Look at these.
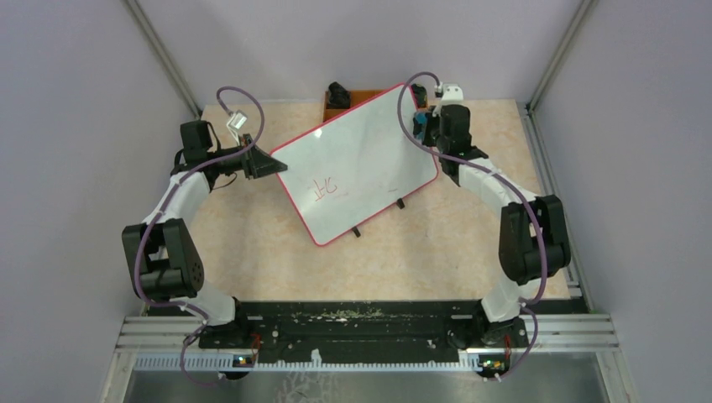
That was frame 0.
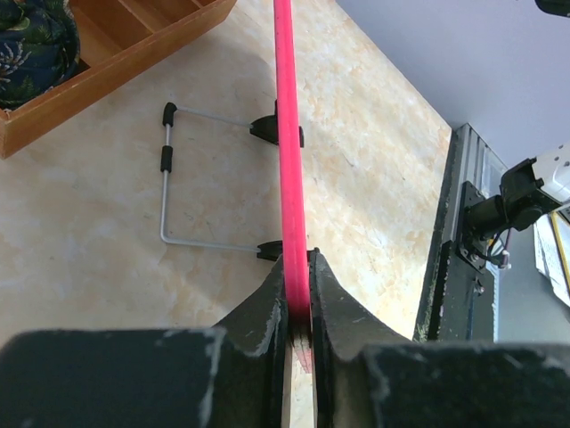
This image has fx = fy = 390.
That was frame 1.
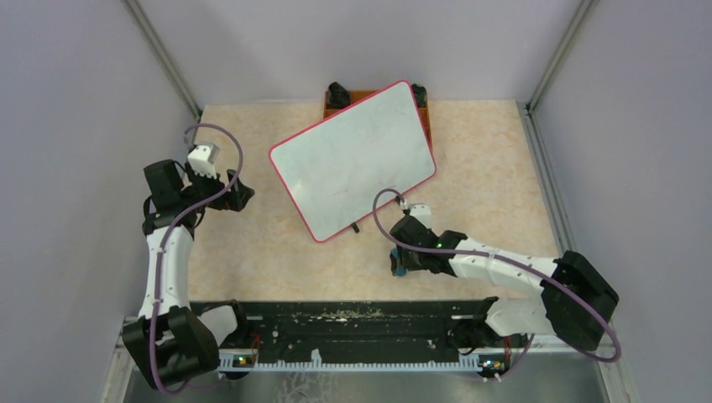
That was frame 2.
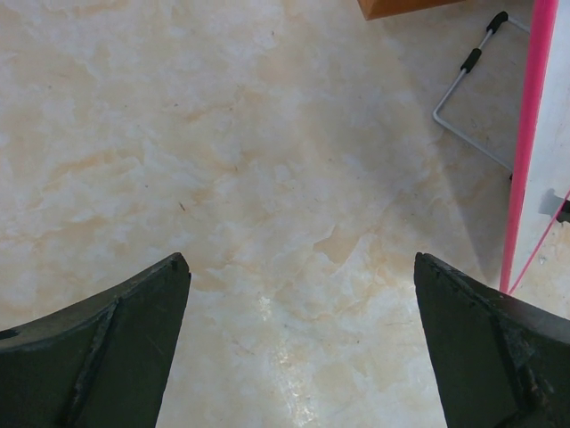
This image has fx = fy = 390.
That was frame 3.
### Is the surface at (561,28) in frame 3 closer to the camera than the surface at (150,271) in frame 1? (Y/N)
Y

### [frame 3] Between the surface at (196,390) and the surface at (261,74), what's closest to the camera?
surface at (196,390)

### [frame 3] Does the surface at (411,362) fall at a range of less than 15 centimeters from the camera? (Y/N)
N

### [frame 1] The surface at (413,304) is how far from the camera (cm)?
50.5

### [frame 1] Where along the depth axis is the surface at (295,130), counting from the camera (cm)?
10.6

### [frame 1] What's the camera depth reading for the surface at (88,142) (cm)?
34.7

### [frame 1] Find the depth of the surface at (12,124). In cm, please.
27.7

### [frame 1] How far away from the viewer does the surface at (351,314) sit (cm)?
9.5

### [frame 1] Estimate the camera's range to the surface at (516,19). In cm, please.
71.2

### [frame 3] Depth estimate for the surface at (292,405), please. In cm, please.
30.2

